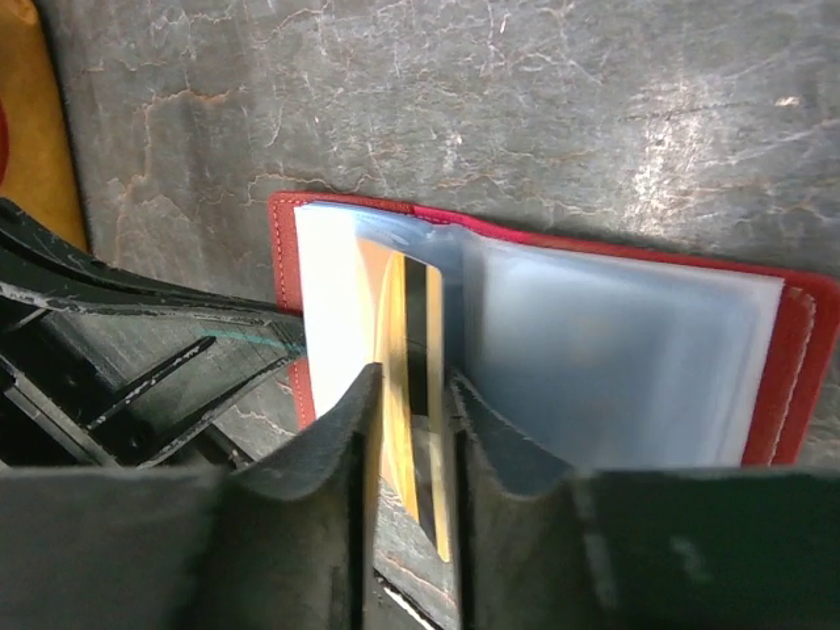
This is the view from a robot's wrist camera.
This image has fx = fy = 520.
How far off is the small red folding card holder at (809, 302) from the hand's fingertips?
About 9 centimeters
